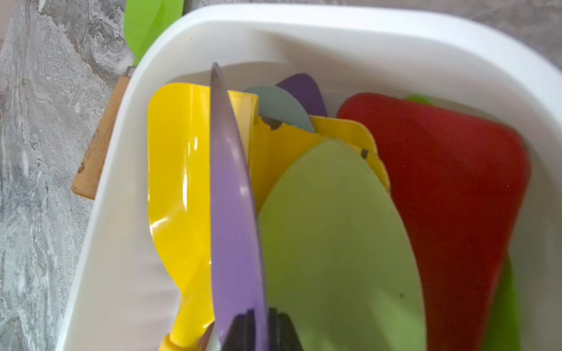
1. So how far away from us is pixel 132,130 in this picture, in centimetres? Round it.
15 cm
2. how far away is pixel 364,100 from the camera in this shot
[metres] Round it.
0.13 m
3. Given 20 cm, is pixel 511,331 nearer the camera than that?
yes
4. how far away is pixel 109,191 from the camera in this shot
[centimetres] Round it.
15 cm
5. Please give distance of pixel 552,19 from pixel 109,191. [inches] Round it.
7 in
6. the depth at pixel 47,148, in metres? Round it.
0.33 m
